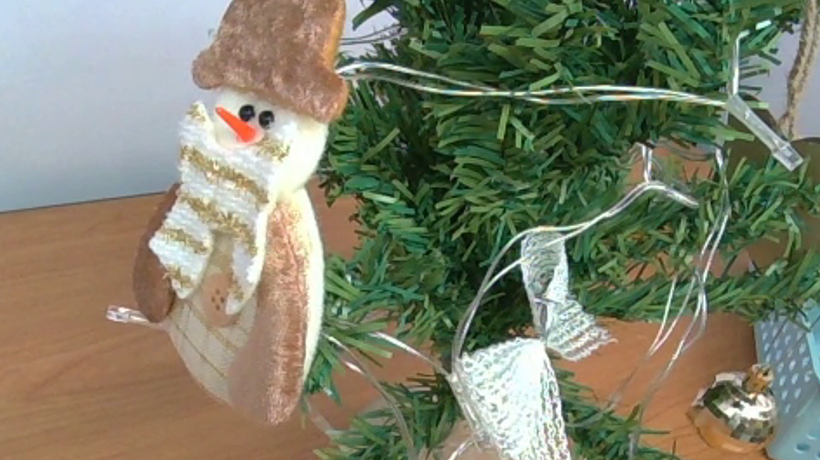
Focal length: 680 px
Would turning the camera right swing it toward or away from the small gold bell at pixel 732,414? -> toward
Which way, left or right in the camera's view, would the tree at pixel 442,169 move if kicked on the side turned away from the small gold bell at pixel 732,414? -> right
